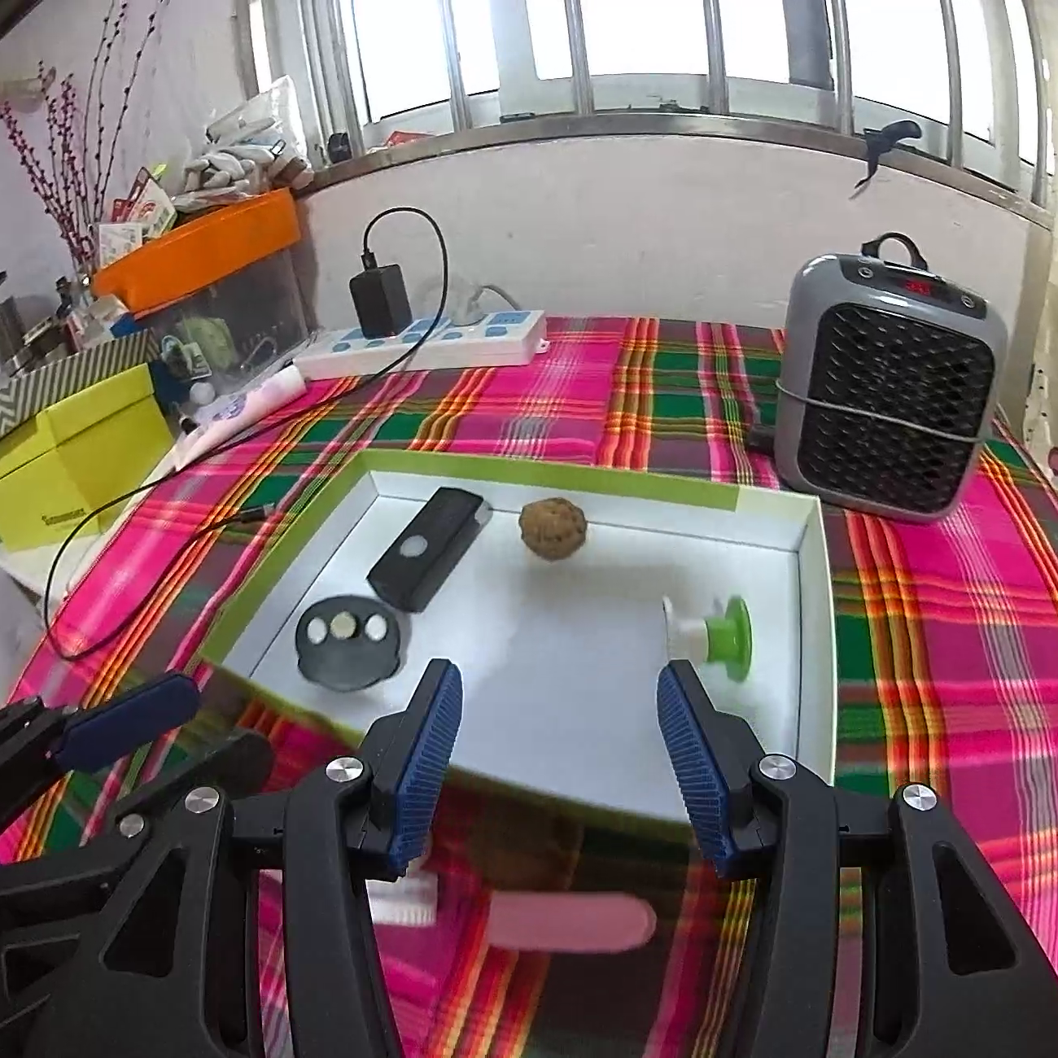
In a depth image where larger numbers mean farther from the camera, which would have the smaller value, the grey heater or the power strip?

the grey heater

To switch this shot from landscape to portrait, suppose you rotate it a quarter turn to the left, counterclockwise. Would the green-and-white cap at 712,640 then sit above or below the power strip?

above

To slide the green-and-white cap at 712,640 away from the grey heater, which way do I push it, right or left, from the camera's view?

left

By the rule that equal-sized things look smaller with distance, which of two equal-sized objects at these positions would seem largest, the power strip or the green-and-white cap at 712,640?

the green-and-white cap

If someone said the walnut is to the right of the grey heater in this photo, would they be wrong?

yes

